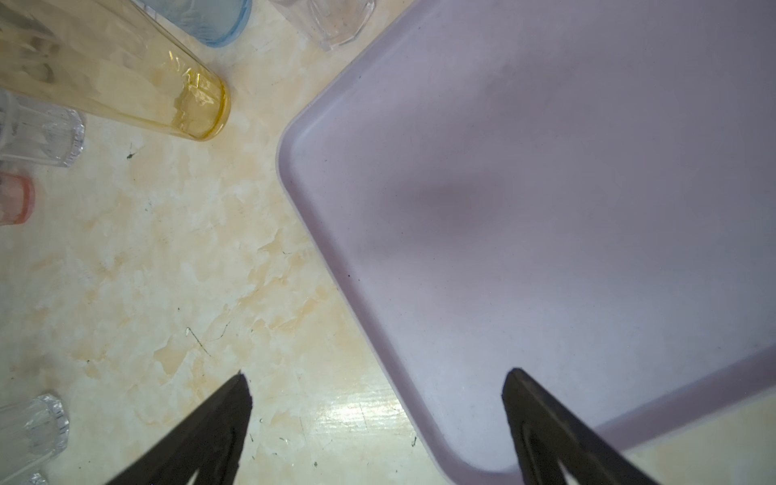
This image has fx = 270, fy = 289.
**Suppose you stand behind the camera facing the same way. Which shoulder, right or left, is the blue tumbler near (x=214, y=21) farther from?
(a) left
(b) right**
b

**The tray near (x=526, y=170) would fall on which page of a book spread, left or right, if the image is printed mirrored?
(a) right
(b) left**
b

**Measuring x from the photo's centre, increasing to the left, is the blue tumbler near (x=214, y=21)'s horizontal error positive or negative?
(a) negative
(b) positive**
b

